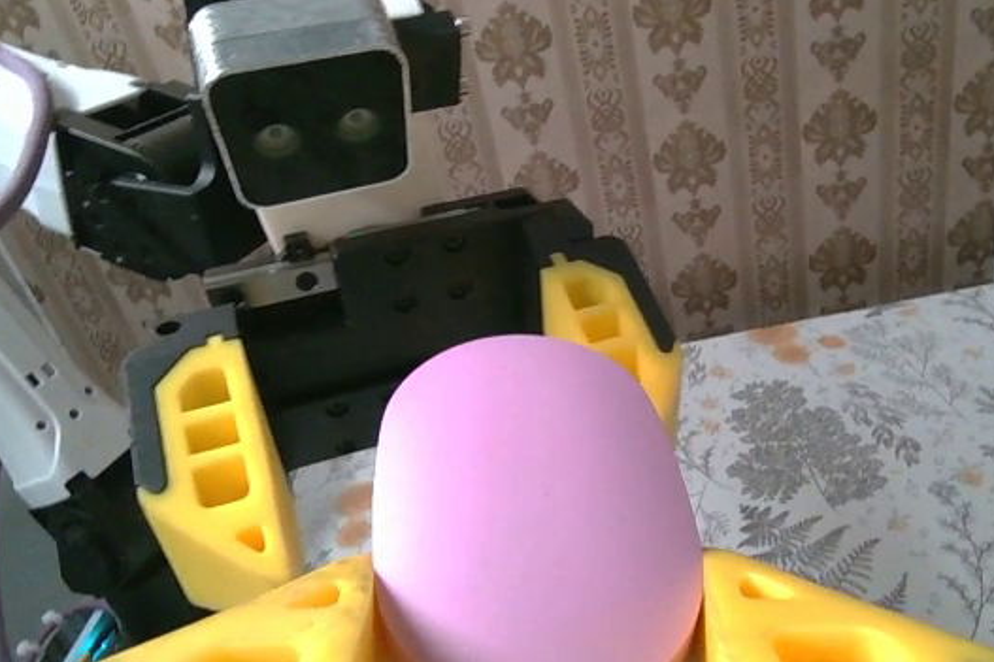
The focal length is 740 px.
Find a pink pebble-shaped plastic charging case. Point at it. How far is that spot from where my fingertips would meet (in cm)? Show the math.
Where the fingertips would meet: at (537, 594), depth ≈ 9.3 cm
Pink pebble-shaped plastic charging case: at (536, 551), depth ≈ 8.5 cm
Forward = object depth - fingertip depth = 8.5 - 9.3 = -0.8 cm
Right of the fingertips ≈ 0.0 cm
Down from the fingertips ≈ -0.8 cm
Total distance = √(forward² + right² + down²) = √((-0.8)² + 0.0² + (-0.8)²) = 1.1 cm
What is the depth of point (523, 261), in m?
0.206
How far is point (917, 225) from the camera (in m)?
0.736
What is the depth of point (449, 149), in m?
0.699
